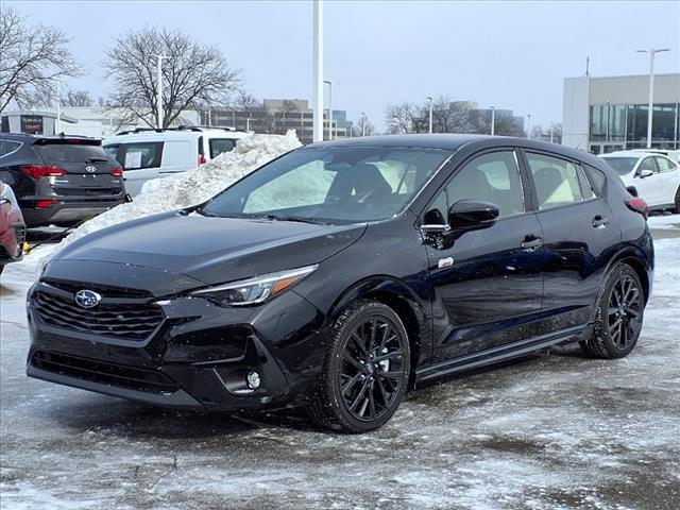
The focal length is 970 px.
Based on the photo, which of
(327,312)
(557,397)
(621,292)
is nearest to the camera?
(327,312)

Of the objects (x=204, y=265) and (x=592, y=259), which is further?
(x=592, y=259)

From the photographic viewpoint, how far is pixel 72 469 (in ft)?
14.5

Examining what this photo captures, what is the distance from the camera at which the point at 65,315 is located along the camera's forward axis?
482cm

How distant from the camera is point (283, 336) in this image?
4496 mm

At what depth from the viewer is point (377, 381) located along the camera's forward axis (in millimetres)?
4953

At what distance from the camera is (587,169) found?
22.1ft

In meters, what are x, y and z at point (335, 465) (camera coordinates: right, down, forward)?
(-0.02, 0.96, 4.43)

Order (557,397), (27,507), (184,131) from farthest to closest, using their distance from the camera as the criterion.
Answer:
(184,131), (557,397), (27,507)

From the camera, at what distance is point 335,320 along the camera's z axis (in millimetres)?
4688

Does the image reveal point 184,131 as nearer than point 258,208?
No

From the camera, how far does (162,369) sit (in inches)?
176

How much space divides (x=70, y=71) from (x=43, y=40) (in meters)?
1.82

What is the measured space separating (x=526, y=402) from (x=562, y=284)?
0.89 metres

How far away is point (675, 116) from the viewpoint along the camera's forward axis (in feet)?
211

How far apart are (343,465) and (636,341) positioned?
3.44 metres

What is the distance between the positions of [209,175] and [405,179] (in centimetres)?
844

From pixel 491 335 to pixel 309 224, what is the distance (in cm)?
129

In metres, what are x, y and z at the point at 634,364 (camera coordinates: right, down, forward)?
(2.01, 0.75, 6.59)

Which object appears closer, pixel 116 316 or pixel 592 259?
pixel 116 316

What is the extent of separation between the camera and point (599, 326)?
655 centimetres

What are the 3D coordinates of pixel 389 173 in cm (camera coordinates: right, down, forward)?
(29, -48, 567)

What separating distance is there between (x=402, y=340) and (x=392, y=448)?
1.98 feet
